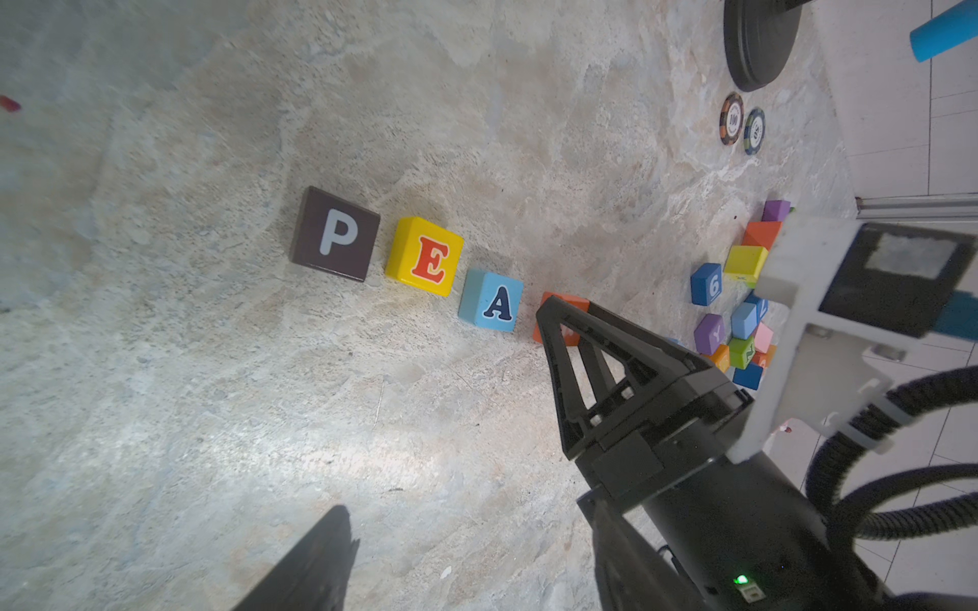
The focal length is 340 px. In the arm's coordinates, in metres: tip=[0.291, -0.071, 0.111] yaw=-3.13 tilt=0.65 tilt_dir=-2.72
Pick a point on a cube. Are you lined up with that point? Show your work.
Cube: pixel (490, 294)
Going straight down, the gripper lands at: (365, 389)
Gap right in the picture ≈ 0.064 m
Gap up in the picture ≈ 0.041 m
Picture right, in the arm's axes = (cos(yaw), sin(yaw)) = (cos(-3.13), sin(-3.13)) = (-1.000, -0.012)
Picture up, in the arm's axes = (-sin(yaw), cos(yaw)) = (0.012, -1.000)
Move = gap right · picture right + gap up · picture up = 0.064 · (-1.000, -0.012) + 0.041 · (0.012, -1.000) = (-0.064, -0.042) m
Target = tip + move = (0.291, -0.071) + (-0.064, -0.042) = (0.227, -0.113) m
Distance to move = √((-0.064)² + (-0.042)²) = 0.077 m
Lined up (within 0.02 m)? 0.077 ≥ 0.02, so no
